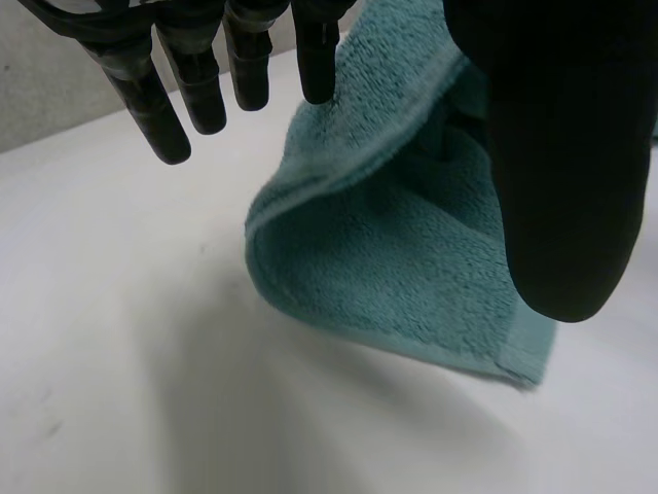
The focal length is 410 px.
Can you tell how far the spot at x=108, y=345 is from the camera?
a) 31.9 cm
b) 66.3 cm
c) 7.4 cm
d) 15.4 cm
a
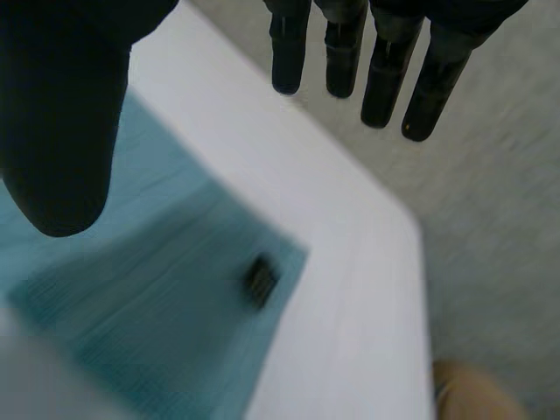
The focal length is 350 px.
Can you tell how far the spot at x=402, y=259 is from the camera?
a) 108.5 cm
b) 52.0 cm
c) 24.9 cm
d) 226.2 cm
b
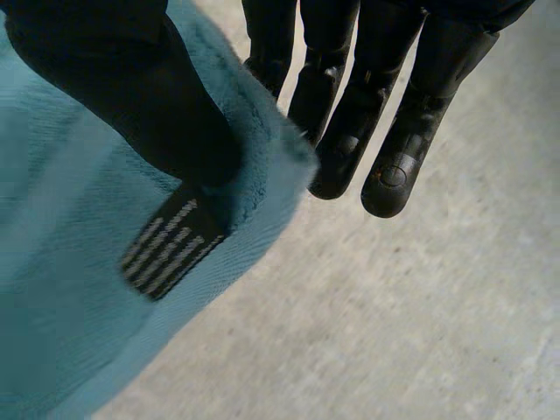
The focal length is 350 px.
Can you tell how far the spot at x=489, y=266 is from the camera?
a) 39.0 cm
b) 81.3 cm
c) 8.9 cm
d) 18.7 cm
b
